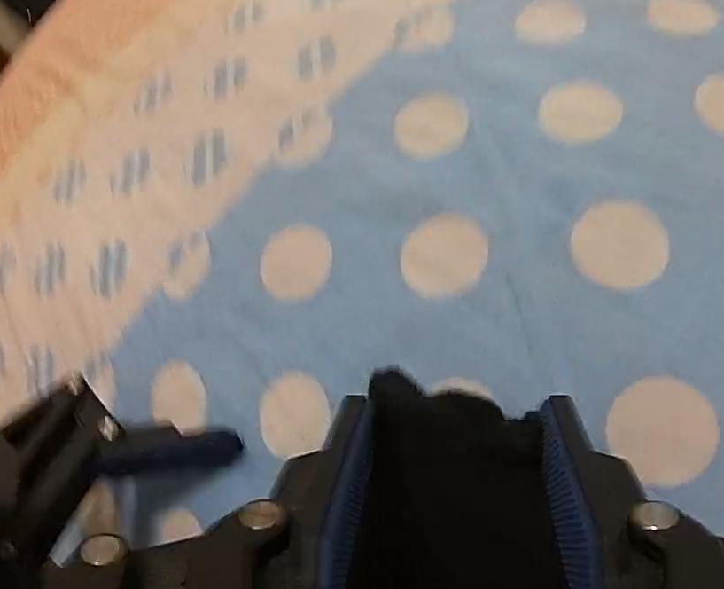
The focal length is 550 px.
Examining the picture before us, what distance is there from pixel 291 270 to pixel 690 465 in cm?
15.0

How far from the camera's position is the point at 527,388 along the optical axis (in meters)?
0.148

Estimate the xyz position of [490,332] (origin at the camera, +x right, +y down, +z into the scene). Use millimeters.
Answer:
(38, 11, 160)

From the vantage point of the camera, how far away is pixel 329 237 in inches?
7.99

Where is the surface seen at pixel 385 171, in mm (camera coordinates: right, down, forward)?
(9, -46, 203)

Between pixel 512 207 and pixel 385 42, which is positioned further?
pixel 385 42

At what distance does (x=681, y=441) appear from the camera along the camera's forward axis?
0.403 ft

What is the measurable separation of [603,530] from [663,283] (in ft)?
0.323

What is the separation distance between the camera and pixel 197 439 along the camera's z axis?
0.597 feet

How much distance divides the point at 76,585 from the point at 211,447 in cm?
12.2

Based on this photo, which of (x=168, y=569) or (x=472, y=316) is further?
(x=472, y=316)

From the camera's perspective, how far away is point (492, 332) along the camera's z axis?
160 millimetres

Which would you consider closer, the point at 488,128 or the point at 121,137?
the point at 488,128

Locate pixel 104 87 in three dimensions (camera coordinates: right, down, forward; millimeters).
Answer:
(-185, -139, 331)

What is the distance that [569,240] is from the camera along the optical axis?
16.0cm

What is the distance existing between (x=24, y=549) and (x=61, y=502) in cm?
2.3

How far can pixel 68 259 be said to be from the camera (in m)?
0.274

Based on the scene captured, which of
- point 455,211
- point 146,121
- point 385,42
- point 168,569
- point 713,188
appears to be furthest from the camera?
point 146,121

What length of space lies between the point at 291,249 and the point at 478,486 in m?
0.119

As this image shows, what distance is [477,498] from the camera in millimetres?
121

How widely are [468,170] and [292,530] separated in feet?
0.473

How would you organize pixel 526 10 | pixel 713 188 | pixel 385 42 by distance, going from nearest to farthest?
pixel 713 188
pixel 526 10
pixel 385 42

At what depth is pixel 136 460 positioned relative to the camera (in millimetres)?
176
